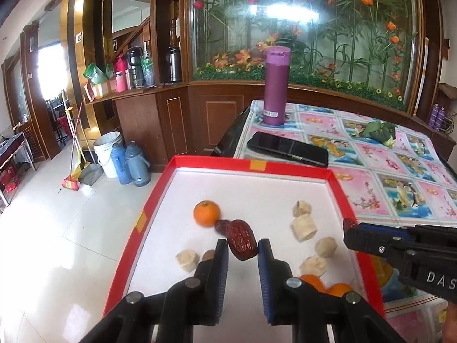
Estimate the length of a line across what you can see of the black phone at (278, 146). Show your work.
Actual span ≈ 16.6 cm
Opposite edges: (249, 139), (328, 159)
Apparent span = √((328 - 249)² + (159 - 139)²) = 81 px
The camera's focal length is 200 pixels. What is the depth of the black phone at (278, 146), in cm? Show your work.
Distance = focal length · actual span / apparent span = 200 · 16.6 / 81 = 41.0 cm
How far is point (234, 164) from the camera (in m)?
0.298
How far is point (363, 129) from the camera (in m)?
0.481
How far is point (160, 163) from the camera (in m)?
1.535
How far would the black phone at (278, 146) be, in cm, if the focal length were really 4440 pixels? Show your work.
Distance = focal length · actual span / apparent span = 4440 · 16.6 / 81 = 909.9 cm
